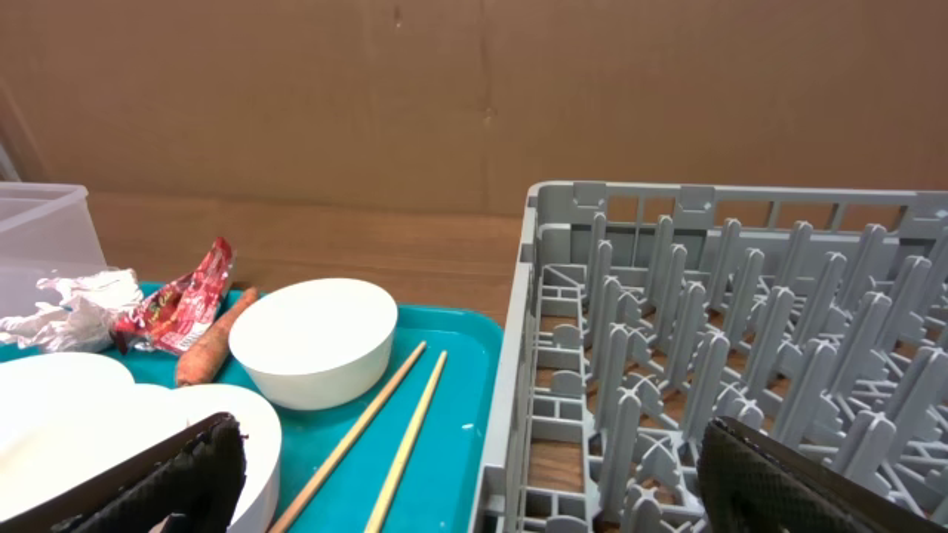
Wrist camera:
Q: To come at the red wrapper from its side facing the gripper, should you approach it from its right or left, in the camera's view?
A: right
Q: To move the red wrapper toward the middle of the image, do I slide it right or left?
A: right
